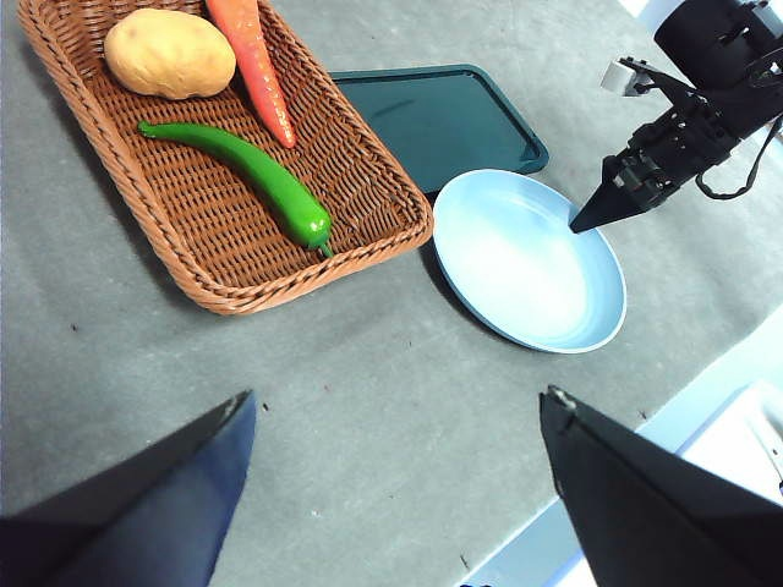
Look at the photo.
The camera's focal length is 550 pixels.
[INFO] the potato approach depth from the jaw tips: 0.326 m
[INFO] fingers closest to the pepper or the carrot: the pepper
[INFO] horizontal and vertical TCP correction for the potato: left by 0.168 m / up by 0.094 m
